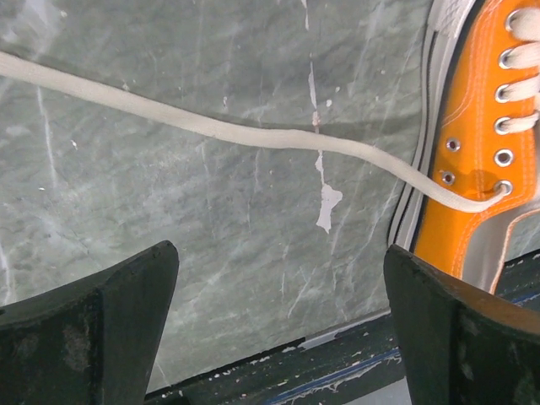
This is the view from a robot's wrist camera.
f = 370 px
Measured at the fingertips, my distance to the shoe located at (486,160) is 131mm.
